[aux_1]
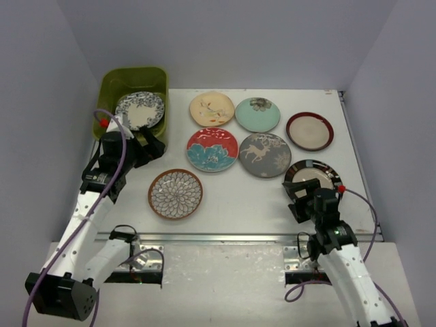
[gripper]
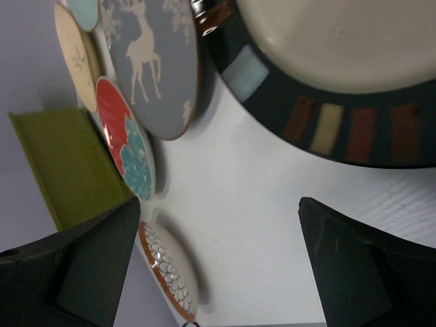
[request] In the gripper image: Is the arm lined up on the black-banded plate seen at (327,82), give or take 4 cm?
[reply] no
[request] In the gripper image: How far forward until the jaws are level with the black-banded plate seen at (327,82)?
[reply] around 4.5 cm
